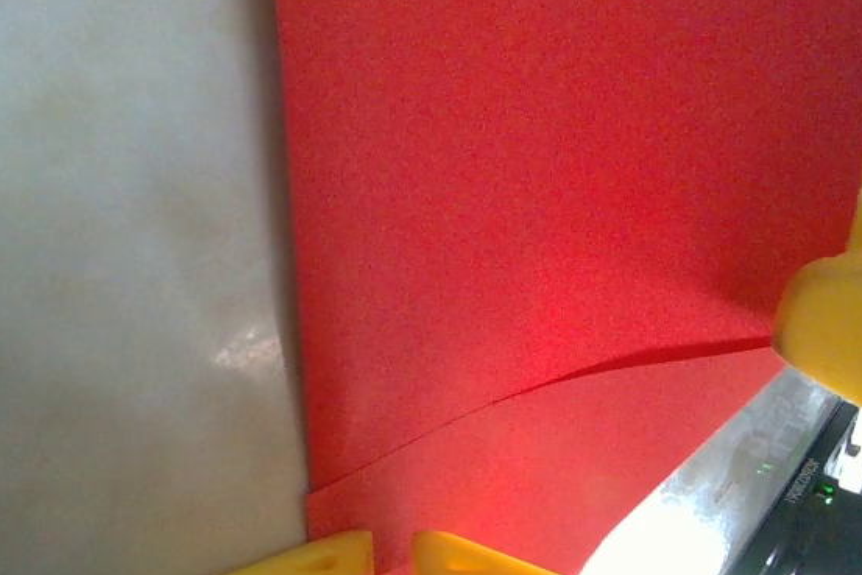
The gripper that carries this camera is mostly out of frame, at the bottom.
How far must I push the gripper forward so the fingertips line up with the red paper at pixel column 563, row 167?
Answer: 2.5 cm
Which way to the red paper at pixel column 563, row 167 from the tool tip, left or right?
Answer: right
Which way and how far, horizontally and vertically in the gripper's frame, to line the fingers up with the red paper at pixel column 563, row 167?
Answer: right: 2.6 cm and up: 5.4 cm
